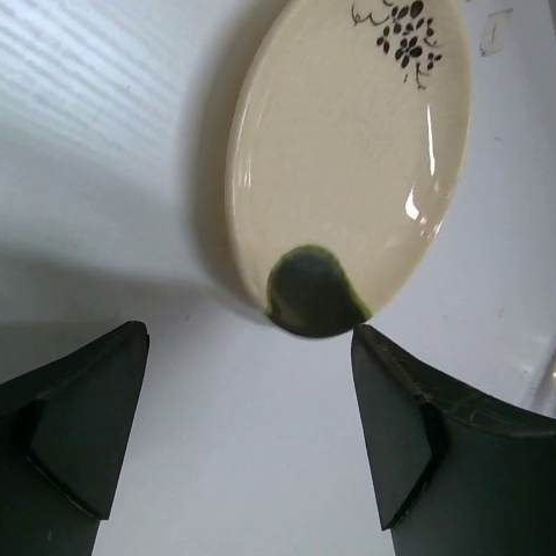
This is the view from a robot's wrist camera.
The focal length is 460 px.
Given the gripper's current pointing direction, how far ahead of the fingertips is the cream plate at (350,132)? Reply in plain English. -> About 8.6 cm.
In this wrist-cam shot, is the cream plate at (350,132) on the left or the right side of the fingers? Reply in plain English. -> The cream plate at (350,132)? right.
